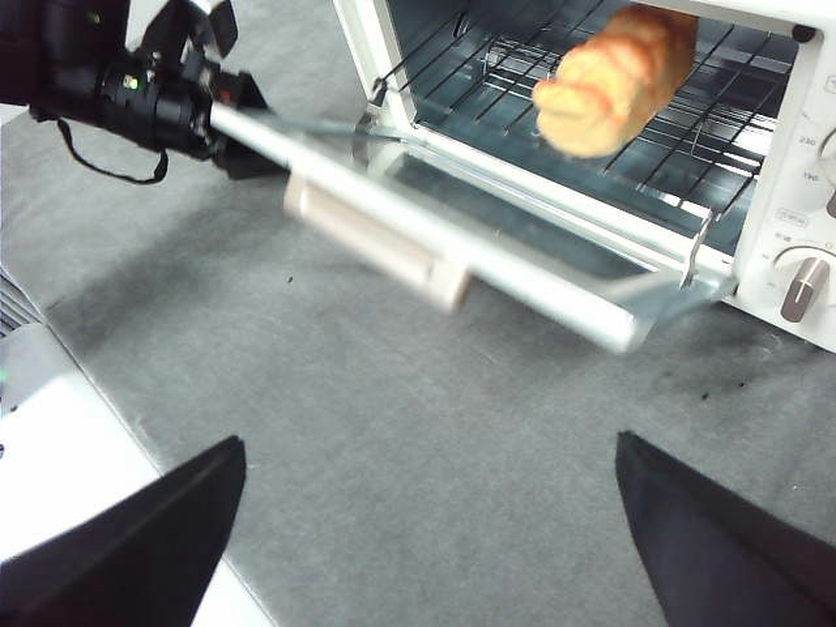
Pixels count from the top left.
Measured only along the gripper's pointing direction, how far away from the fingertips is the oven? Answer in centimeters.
39.6 centimetres.
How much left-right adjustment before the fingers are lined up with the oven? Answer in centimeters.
Right by 1.2 centimetres.
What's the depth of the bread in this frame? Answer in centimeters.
31.9 centimetres.
